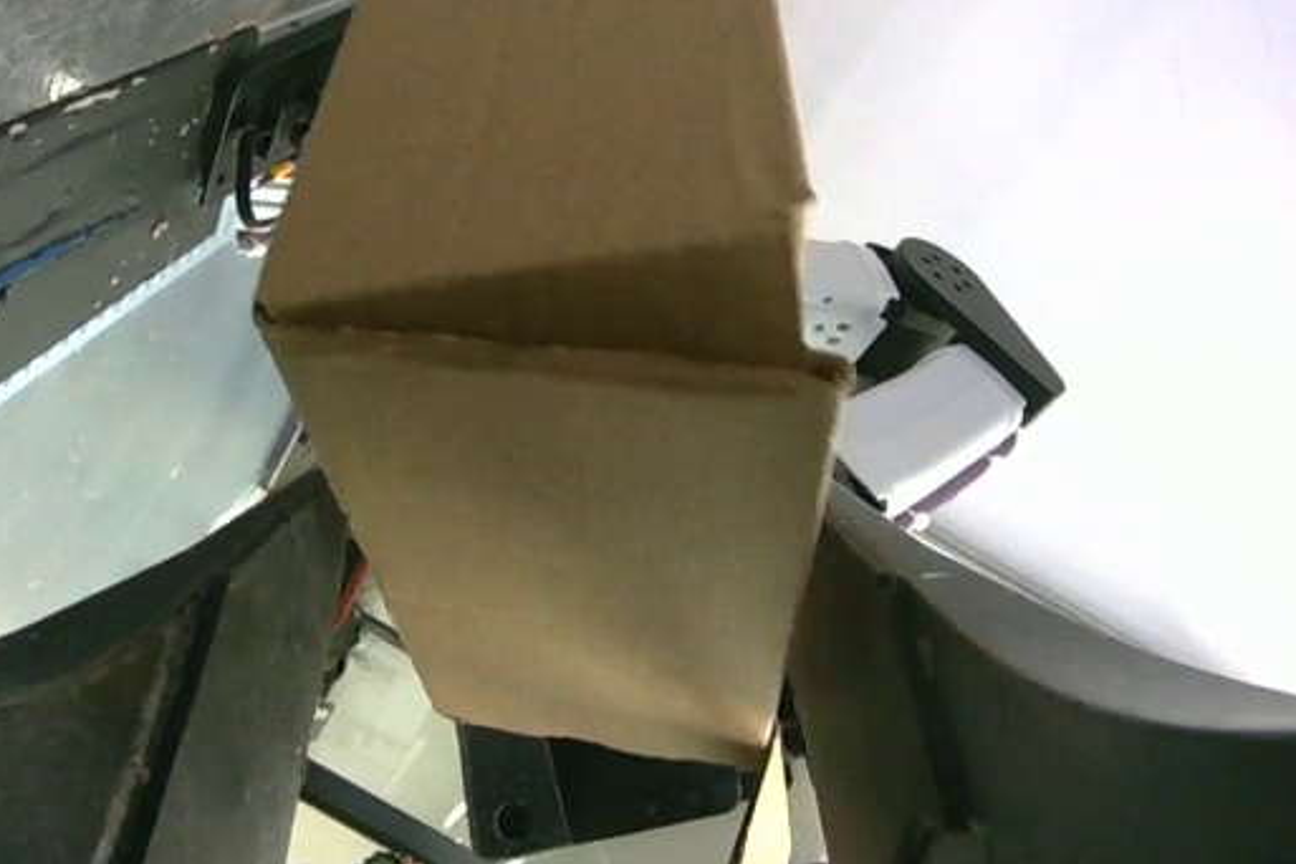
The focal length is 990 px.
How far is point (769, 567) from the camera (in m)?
0.10
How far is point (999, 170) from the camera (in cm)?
73.6
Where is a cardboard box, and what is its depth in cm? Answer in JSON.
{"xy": [529, 314], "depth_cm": 8.3}
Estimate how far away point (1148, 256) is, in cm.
73.9
